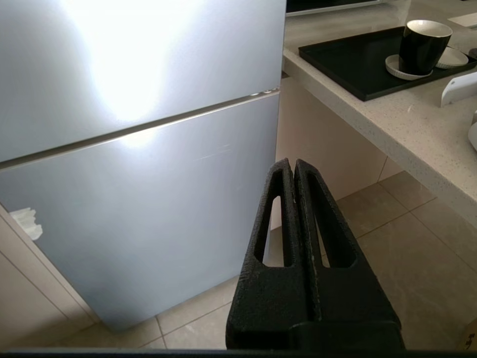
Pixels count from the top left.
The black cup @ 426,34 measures 82 mm across.
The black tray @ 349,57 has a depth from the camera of 754 mm.
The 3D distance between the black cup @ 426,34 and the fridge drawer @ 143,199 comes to 720 mm.
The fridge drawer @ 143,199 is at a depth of 761 mm.
